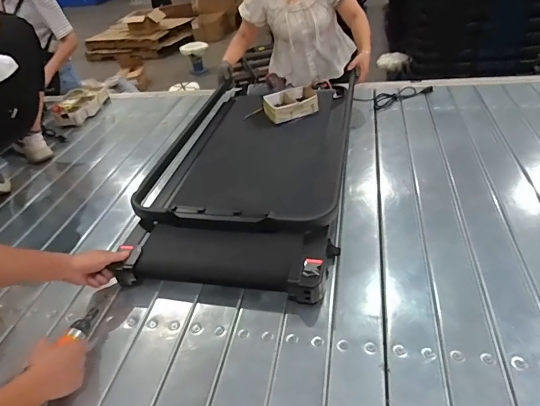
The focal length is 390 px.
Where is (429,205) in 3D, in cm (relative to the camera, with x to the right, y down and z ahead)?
(44.0, 0.8, 107.1)

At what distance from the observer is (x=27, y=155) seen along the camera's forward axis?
1.562 meters

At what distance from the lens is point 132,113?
6.321ft

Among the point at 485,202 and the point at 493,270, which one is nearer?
the point at 493,270

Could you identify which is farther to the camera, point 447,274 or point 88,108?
point 88,108

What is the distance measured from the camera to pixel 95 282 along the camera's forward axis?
0.909 meters

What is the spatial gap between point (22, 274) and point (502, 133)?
1449mm

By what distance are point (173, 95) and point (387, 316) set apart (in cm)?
169.2

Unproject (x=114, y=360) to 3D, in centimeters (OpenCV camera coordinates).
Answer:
(-31.4, 31.8, 78.6)

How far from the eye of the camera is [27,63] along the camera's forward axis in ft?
4.811

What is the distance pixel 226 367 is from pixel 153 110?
5.092 feet

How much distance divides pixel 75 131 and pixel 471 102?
1.753 m

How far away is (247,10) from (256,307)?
1.434 metres

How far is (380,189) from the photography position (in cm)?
112.7

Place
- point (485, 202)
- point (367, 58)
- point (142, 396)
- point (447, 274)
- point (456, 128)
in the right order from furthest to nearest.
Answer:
point (367, 58) → point (456, 128) → point (485, 202) → point (447, 274) → point (142, 396)

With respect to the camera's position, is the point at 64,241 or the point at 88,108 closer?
the point at 64,241

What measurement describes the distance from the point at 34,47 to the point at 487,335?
172.2cm

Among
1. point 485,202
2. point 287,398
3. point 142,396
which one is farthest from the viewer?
point 485,202

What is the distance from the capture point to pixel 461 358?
69.7cm

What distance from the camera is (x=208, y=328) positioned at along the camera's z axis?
2.658 feet

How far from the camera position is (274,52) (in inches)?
75.41

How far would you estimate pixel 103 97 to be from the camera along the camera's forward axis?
2.053 metres

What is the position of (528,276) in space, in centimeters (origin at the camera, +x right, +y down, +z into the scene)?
(57.5, 16.3, 86.3)
